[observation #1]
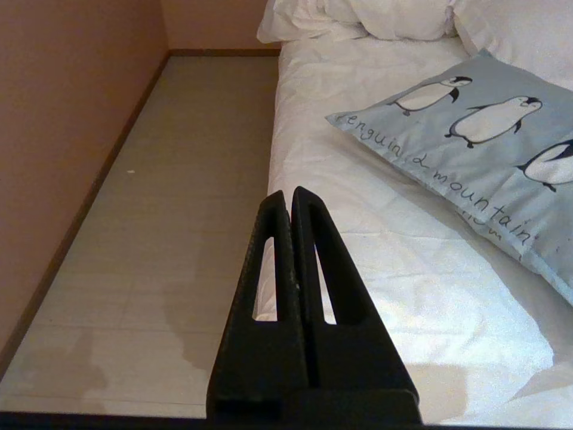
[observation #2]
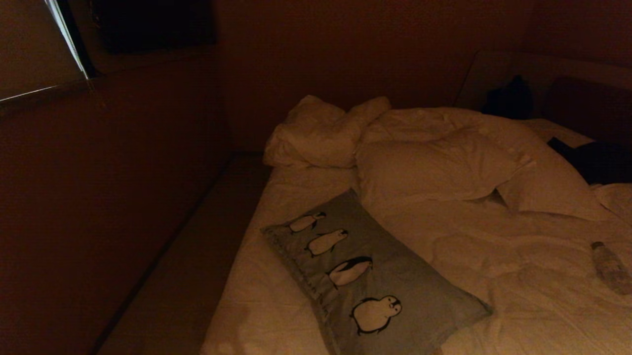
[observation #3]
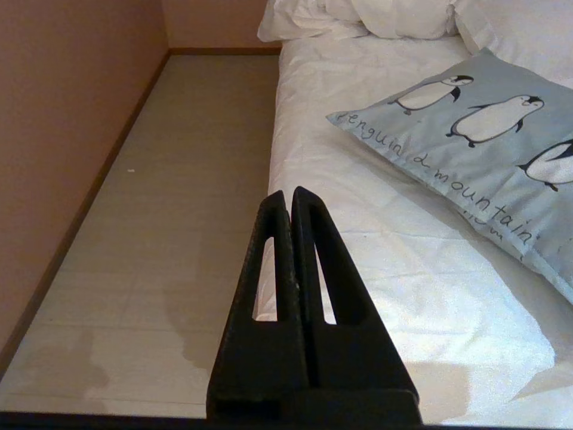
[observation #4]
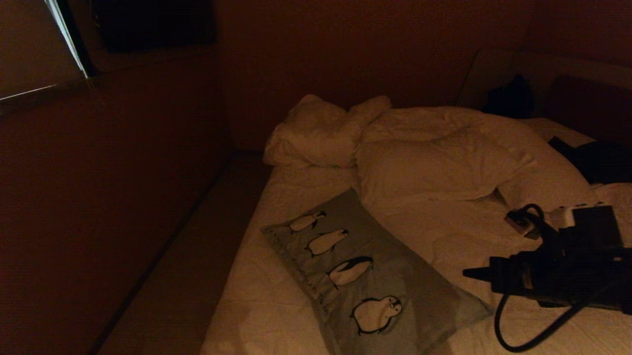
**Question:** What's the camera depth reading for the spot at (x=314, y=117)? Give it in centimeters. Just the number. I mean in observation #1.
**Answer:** 83.2

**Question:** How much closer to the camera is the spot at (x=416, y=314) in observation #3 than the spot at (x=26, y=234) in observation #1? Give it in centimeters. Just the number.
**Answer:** 53.1

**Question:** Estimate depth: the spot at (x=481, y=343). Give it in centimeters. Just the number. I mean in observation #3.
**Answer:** 50.3

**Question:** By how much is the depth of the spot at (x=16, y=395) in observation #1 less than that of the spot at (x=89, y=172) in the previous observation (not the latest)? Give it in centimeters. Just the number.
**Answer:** 45.9

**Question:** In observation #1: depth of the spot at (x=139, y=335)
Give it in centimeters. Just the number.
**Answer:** 106.9

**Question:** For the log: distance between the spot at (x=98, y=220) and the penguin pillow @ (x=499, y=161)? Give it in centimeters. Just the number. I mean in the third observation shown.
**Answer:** 127.5

